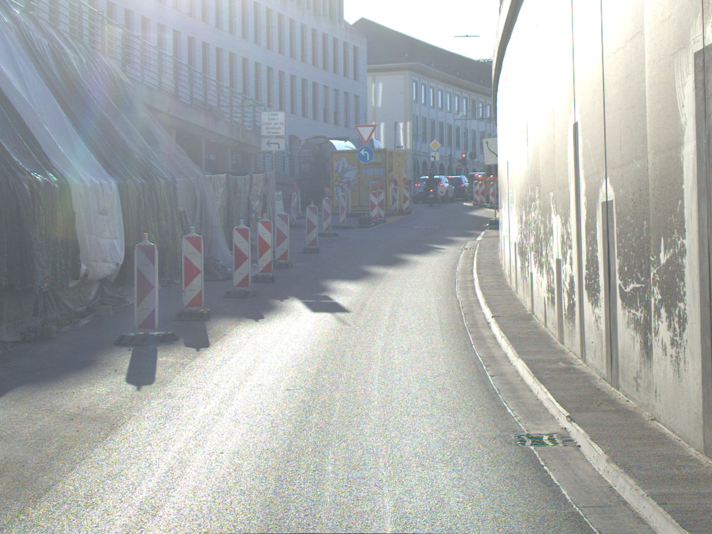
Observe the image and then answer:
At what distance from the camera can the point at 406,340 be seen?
18.9 meters

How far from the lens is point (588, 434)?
35.3 feet

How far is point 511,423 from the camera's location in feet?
39.2

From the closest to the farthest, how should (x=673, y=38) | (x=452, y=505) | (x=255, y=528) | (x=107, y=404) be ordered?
(x=255, y=528) < (x=452, y=505) < (x=673, y=38) < (x=107, y=404)

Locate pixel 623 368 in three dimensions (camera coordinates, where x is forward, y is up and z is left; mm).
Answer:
(12996, -852, -2271)

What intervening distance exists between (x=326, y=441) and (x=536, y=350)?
589cm

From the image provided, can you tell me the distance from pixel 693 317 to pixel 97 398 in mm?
5571

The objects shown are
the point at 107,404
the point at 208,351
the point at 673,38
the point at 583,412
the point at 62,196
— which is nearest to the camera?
the point at 673,38

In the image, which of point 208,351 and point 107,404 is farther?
point 208,351

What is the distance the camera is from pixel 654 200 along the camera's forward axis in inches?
445

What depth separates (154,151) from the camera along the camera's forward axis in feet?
94.6

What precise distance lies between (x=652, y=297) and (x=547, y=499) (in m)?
3.13

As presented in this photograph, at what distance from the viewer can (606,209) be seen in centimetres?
1381

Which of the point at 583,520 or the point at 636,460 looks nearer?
the point at 583,520

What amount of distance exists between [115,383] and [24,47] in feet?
33.9

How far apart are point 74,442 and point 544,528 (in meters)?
4.10

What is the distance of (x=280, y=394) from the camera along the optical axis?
13696 millimetres

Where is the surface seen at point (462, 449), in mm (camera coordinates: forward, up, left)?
(10528, -1250, -733)

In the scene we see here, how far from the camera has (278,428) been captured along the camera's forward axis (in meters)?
11.6

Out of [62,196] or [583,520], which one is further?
[62,196]

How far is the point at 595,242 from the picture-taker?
48.2ft

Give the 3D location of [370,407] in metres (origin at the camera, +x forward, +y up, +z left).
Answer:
(12.80, -1.17, -0.12)

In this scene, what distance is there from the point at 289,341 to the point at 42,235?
323cm
